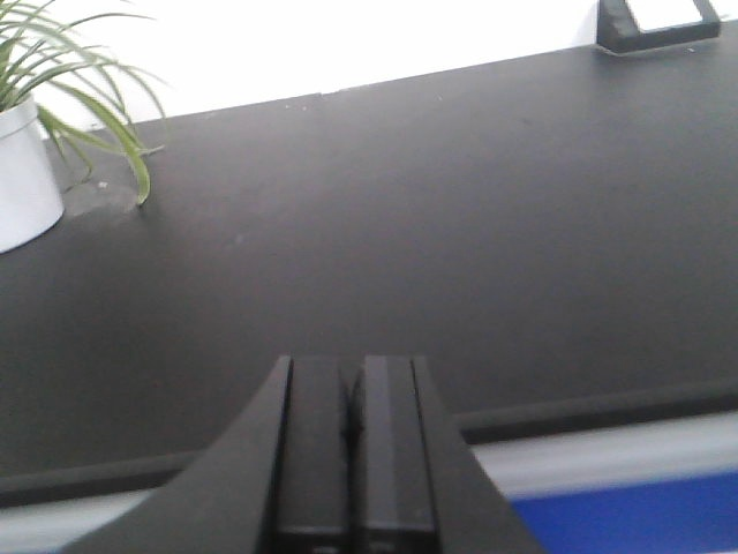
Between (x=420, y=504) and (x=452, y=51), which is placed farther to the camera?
(x=452, y=51)

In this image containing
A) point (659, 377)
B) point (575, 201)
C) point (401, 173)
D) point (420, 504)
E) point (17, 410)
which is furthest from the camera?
point (401, 173)

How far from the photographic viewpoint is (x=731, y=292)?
341mm

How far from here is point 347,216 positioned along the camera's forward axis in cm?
52.1

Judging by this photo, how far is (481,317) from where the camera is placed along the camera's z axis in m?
0.357

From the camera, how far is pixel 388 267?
0.432 m

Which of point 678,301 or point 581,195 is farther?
point 581,195

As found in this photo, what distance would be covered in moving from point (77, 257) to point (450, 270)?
0.354 metres

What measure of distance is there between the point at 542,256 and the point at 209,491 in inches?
14.47

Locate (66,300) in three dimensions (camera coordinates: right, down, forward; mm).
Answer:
(-237, 40, 469)

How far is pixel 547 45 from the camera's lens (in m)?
0.954

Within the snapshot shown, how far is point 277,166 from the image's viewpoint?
2.200 feet

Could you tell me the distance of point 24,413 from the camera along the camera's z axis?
35.1cm

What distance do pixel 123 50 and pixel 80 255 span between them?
480 millimetres

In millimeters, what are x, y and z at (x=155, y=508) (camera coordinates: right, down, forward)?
(-25, 32, 72)

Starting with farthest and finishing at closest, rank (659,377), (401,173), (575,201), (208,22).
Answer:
(208,22), (401,173), (575,201), (659,377)

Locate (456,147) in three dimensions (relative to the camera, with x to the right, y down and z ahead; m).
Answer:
(0.110, -0.114, 0.626)

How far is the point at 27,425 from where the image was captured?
34.1cm

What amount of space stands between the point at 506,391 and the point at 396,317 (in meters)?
0.095

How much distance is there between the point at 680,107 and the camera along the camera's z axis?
61.3cm

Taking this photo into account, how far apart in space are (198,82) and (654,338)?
797 mm

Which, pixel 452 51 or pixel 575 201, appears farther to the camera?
pixel 452 51

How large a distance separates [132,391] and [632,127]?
527mm
